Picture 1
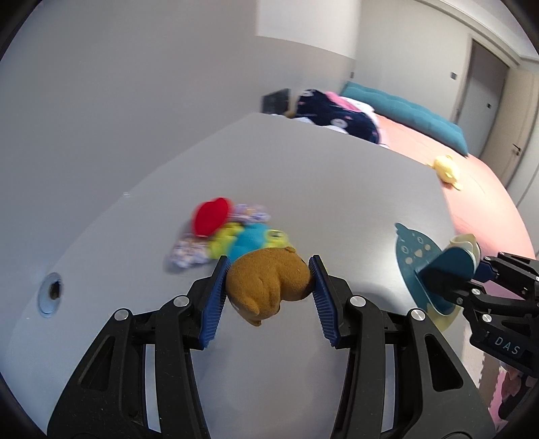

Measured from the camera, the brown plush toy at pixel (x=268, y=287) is 9 cm away.
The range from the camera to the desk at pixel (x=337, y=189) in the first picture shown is 29 cm.
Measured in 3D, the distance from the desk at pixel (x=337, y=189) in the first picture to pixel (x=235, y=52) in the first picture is 36 cm.
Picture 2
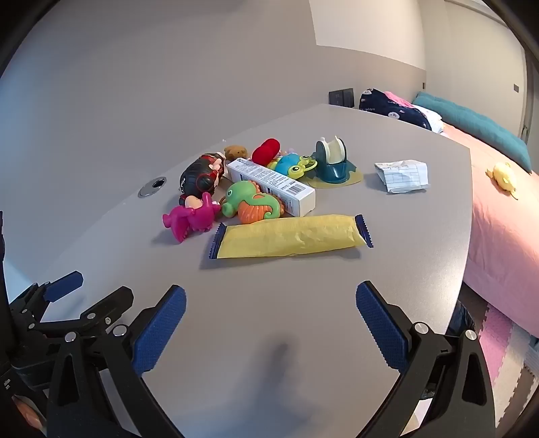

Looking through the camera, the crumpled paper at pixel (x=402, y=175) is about 22 cm away.
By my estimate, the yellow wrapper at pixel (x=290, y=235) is 18 cm from the camera.
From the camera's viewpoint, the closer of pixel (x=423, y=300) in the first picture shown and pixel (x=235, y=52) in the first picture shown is pixel (x=423, y=300) in the first picture shown.
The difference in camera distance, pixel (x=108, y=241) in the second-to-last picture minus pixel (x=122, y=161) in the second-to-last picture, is -4 cm.
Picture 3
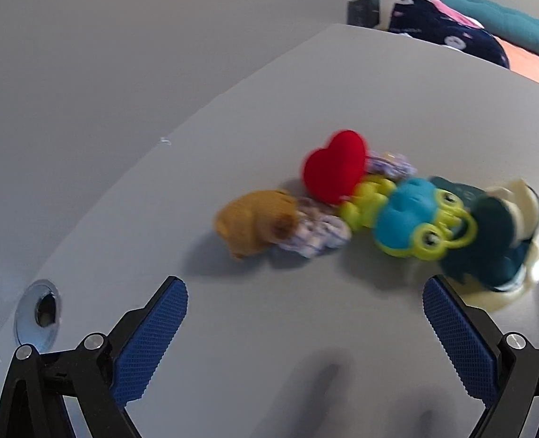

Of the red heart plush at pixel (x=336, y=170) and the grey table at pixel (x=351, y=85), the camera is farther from the grey table.
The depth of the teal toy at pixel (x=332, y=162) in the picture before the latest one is 25 cm.
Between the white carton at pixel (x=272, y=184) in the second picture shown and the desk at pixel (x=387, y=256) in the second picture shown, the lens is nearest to the desk.
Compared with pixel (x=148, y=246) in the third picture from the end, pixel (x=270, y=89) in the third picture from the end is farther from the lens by 33 cm.
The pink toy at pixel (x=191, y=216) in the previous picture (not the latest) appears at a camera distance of 21 cm.
